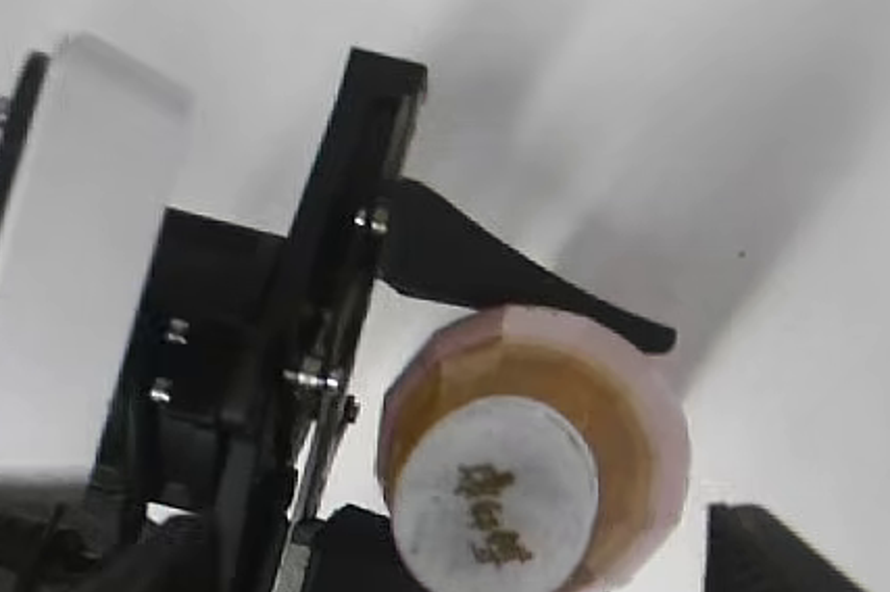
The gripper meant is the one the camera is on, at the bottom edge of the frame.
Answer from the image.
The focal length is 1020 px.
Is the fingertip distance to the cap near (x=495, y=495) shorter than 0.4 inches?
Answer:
no
